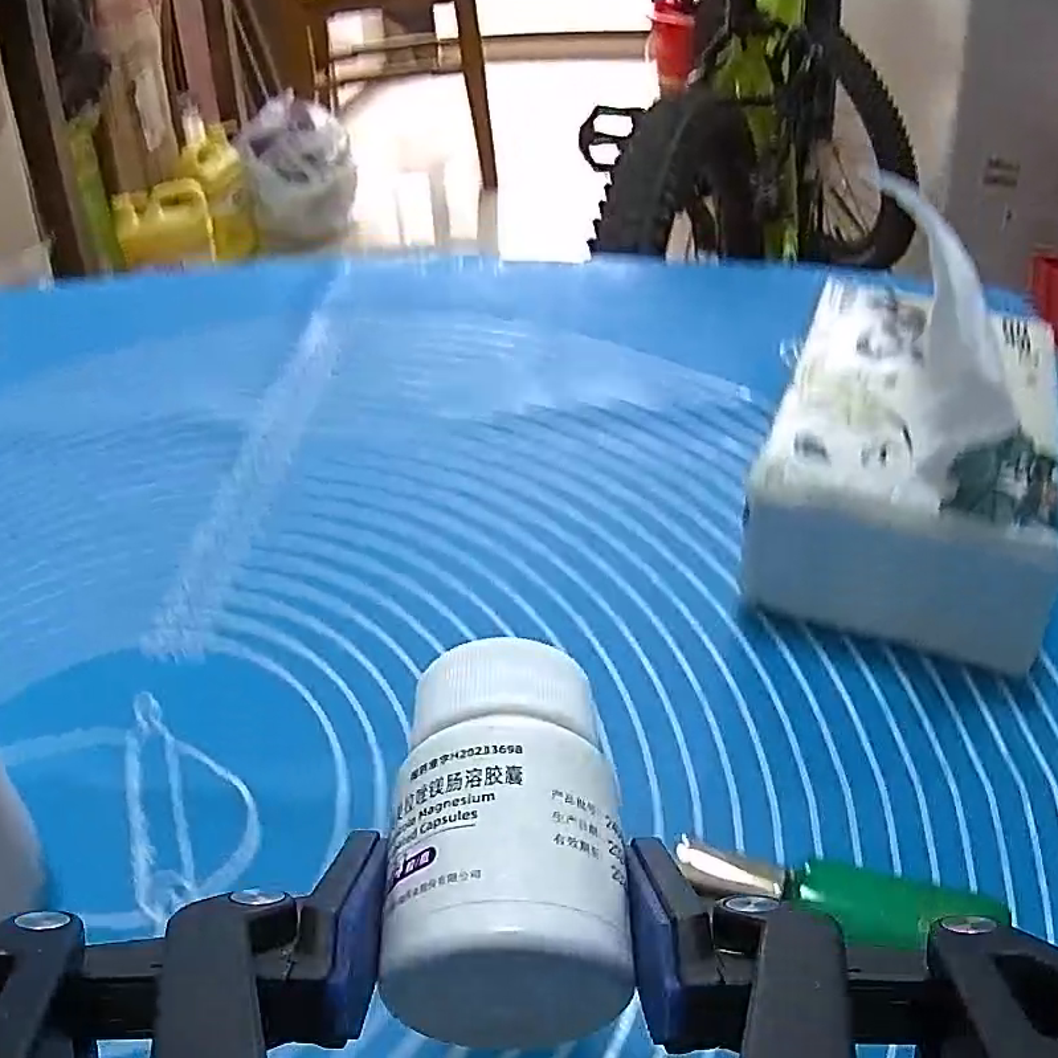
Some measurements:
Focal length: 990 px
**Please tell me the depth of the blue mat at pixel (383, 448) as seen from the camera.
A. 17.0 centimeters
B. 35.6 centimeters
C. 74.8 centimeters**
B.

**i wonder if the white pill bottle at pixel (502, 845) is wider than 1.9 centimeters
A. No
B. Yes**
B.

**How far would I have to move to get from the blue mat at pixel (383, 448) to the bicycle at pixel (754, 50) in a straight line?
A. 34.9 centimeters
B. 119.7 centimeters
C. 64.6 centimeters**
C.

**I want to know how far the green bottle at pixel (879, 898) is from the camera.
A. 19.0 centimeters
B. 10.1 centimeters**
A.

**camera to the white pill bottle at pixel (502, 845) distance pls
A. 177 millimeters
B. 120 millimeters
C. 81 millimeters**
B.

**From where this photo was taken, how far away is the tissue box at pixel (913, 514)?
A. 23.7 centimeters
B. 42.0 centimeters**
A.

